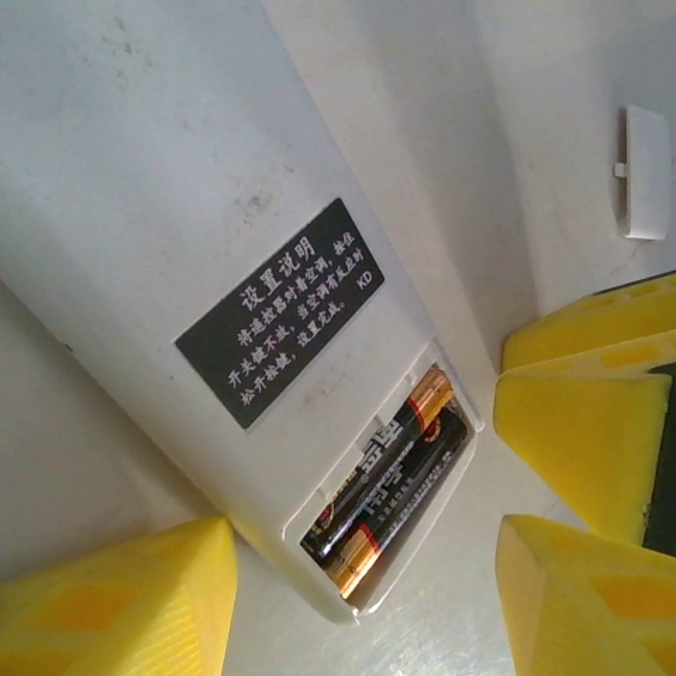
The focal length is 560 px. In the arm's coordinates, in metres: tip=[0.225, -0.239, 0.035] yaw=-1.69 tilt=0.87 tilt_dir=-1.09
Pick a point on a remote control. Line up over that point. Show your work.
Remote control: pixel (119, 211)
Spot straight below the gripper: (351, 537)
Error right in the picture: about -0.039 m
Error up in the picture: about 0.051 m
Picture right, in the arm's axes = (cos(yaw), sin(yaw)) = (cos(-1.69), sin(-1.69)) = (-0.119, -0.993)
Picture up, in the arm's axes = (-sin(yaw), cos(yaw)) = (0.993, -0.119)
Move = error right * picture right + error up * picture up = -0.039 * (-0.119, -0.993) + 0.051 * (0.993, -0.119) = (0.055, 0.033) m
New position = tip + move = (0.225, -0.239) + (0.055, 0.033) = (0.280, -0.206) m
Distance to move = sqrt(0.055^2 + 0.033^2) = 0.064 m
Already lined up (within 0.02 m)? 0.064 >= 0.02, so no
